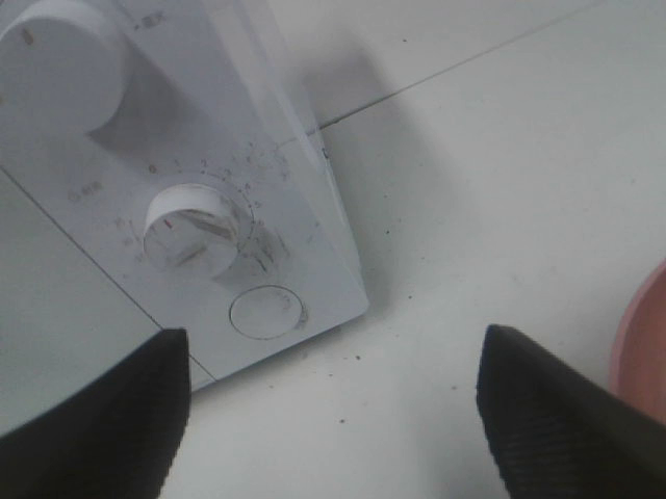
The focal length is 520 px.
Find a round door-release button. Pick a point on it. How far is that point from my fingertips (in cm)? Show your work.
Where the fingertips would meet: pixel (333, 364), depth: about 12.0 cm
Round door-release button: pixel (267, 310), depth: about 25.4 cm
Forward = object depth - fingertip depth = 25.4 - 12.0 = 13.4 cm
Right of the fingertips: about -3.2 cm
Down from the fingertips: about 0.8 cm
Total distance = sqrt(forward^2 + right^2 + down^2) = sqrt(13.4^2 + (-3.2)^2 + 0.8^2) = 13.8 cm
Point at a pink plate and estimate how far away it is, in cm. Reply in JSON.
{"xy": [644, 344], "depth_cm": 19.3}
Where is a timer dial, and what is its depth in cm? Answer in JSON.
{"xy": [193, 230], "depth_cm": 20.1}
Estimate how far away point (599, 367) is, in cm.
21.4
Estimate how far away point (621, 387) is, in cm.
17.9
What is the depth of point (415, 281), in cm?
29.3
